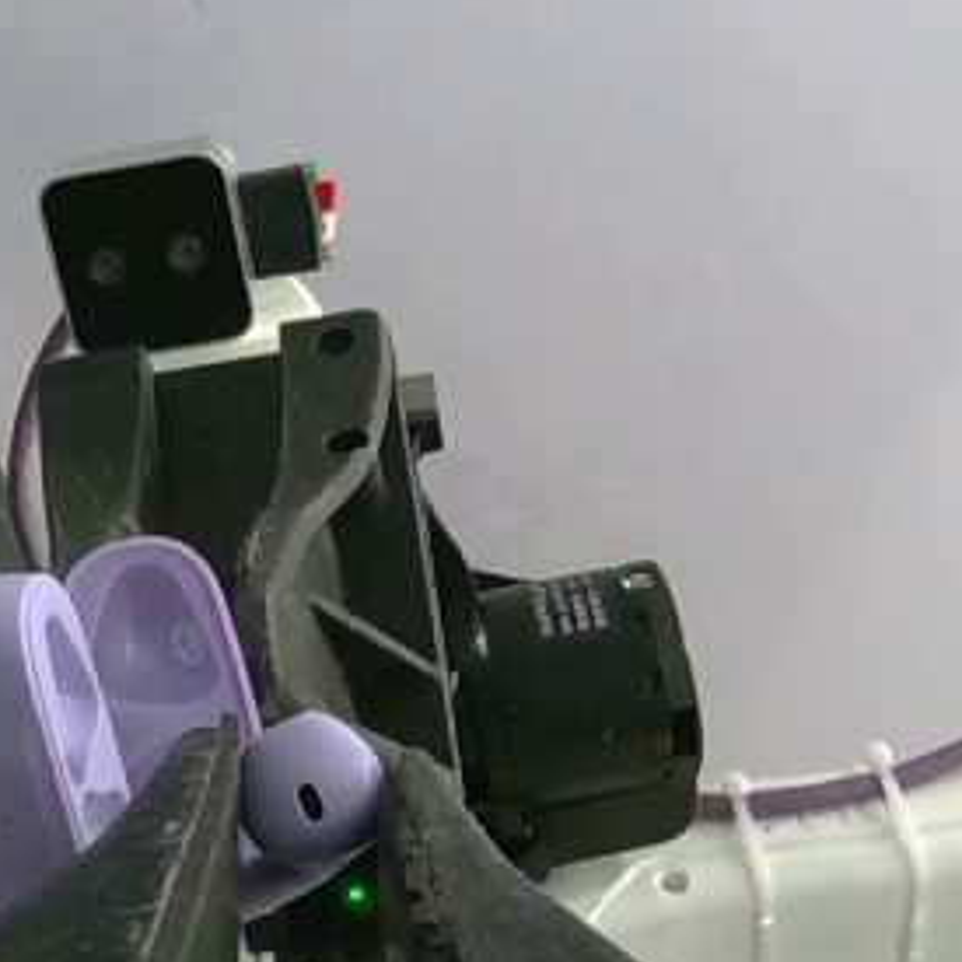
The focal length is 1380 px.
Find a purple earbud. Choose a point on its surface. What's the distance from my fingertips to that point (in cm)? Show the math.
Where the fingertips would meet: at (307, 771), depth ≈ 14.9 cm
Purple earbud: at (306, 771), depth ≈ 13.9 cm
Forward = object depth − fingertip depth = 13.9 − 14.9 = -1.0 cm
Right of the fingertips ≈ 0.0 cm
Down from the fingertips ≈ -0.1 cm
Total distance = √(forward² + right² + down²) = √((-1.0)² + 0.0² + (-0.1)²) = 1.0 cm
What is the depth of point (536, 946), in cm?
8.8
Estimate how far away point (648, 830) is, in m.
0.352
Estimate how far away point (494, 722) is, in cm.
32.7
